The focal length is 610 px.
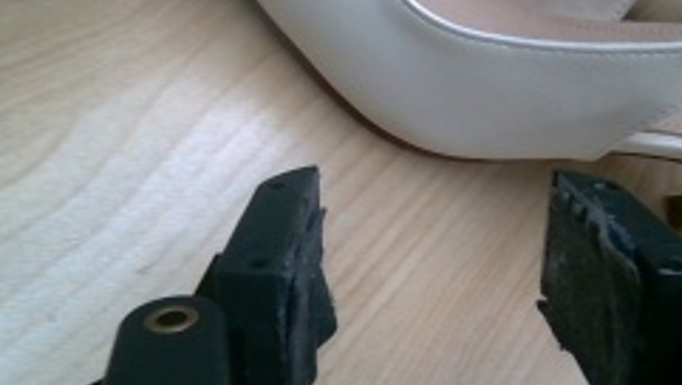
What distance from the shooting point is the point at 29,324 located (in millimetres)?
120

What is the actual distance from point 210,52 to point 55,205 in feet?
0.18

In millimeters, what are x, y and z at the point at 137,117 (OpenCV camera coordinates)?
(-47, -17, 144)

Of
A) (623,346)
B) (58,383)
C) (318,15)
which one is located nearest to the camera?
(623,346)

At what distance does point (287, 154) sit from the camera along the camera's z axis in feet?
0.51

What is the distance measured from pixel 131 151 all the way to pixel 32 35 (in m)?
0.04

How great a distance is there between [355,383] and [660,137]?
89mm

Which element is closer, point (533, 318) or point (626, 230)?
point (626, 230)

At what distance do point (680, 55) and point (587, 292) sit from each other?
0.215ft

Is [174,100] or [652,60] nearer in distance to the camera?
[652,60]

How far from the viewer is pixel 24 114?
0.14 metres

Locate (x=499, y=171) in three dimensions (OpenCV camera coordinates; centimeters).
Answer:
(4.7, -0.6, 17.9)

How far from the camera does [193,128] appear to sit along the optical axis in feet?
0.49

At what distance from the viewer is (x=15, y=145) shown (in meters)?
0.13

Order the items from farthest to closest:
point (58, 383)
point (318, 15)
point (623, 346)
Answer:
point (318, 15)
point (58, 383)
point (623, 346)

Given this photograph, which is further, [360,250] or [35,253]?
[360,250]

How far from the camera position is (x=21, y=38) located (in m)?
0.14

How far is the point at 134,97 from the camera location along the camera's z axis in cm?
14.6

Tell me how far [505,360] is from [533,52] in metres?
0.08

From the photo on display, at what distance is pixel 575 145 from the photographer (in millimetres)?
142

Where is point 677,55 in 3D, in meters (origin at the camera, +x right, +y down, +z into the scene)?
(0.069, -0.028, 0.123)

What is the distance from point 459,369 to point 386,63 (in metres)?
0.08

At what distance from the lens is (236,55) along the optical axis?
16.1cm
